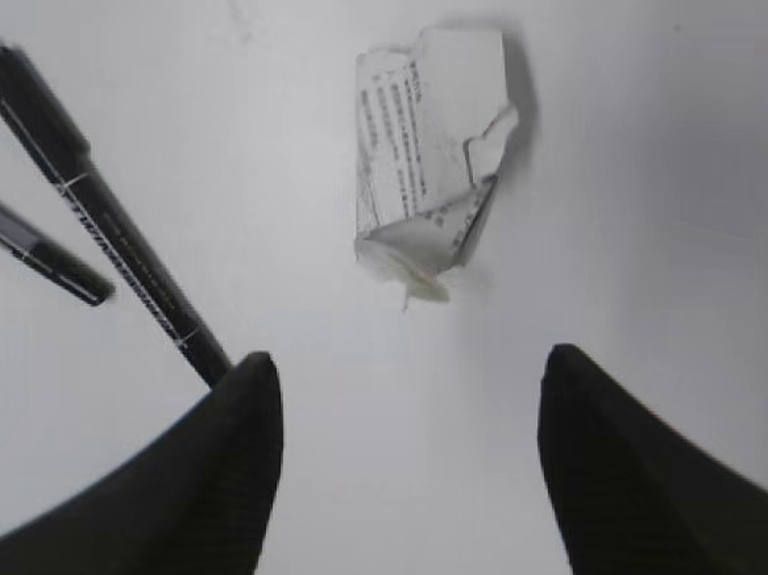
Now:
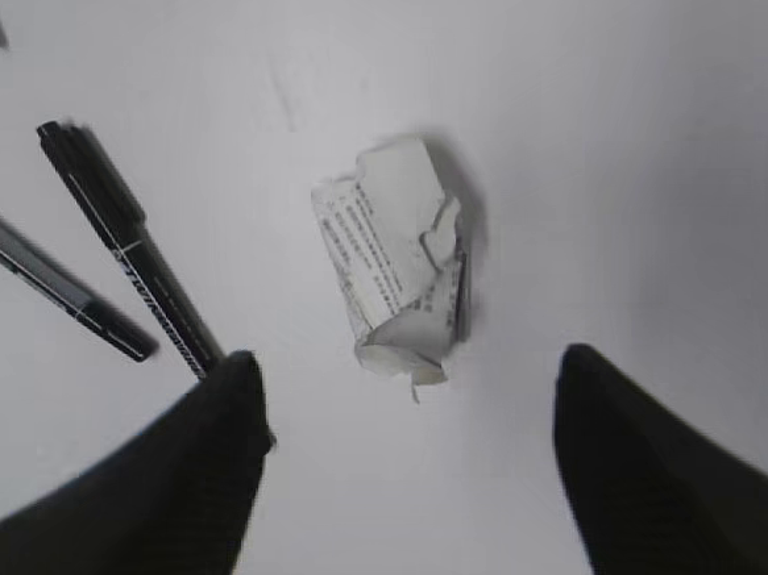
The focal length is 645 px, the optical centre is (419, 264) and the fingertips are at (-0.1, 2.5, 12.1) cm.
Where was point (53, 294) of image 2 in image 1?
out of view
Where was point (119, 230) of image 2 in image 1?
[61, 163]
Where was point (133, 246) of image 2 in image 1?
[78, 179]
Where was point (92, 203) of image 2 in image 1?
[30, 132]
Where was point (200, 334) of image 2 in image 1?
[157, 275]
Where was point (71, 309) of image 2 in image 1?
[17, 252]
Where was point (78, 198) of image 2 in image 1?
[14, 128]
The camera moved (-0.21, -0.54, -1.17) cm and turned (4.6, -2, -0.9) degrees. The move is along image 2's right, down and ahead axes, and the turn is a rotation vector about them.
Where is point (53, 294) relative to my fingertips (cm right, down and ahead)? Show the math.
Match in image 1: out of view, so can't triangulate
Depth ≈ 23.2 cm
Right of the camera ≈ -13.0 cm
Down from the camera ≈ 1.1 cm
From the fingertips = (right, down, depth) − fingertips = (-13.0, 1.1, 23.2) − (-0.1, 2.5, 12.1) = (-12.9, -1.4, 11.1) cm
Is that point where the fingertips would close? no
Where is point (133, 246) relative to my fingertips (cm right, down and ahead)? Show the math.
Match in image 1: (78, 179)
Lens distortion: small
With the camera's turn undone = (78, 179) rotated by (-4.6, 2, 0.9) degrees = (110, 227)
Shift in x = 110 − 133 = -23 px
Pixels from centre = 110 − 419 = -309 px
Depth = (focal length × move right − pixels from centre × move ahead) / shift = (645 × (-0.21) − (-309) × (-1.17)) / (-23) = (-135.45 − 361.53) / (-23) = -496.98 / (-23) = 21.6 cm
Right of the camera = (x − centre x) × depth / focal length = (133 − 419) × 21.6 / 645 = -9.6 cm
Down from the camera = (y − centre y) × depth / focal length = (246 − 264) × 21.6 / 645 = -0.6 cm
From the fingertips = (right, down, depth) − fingertips = (-9.6, -0.6, 21.6) − (-0.1, 2.5, 12.1) = (-9.5, -3.1, 9.5) cm
Is that point where the fingertips would close? no
